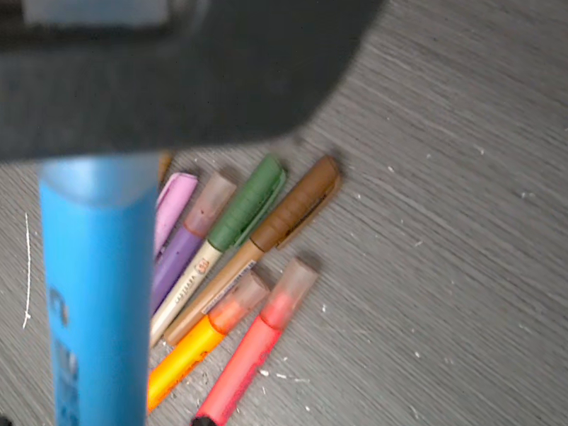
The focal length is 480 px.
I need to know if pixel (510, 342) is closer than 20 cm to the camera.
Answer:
No.
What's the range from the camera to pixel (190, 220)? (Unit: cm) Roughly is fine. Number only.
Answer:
28
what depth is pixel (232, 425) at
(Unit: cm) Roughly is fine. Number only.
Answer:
30
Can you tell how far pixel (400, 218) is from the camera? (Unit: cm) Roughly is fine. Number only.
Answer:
28
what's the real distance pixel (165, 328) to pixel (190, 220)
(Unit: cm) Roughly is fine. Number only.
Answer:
7
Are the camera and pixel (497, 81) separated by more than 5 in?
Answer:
Yes.
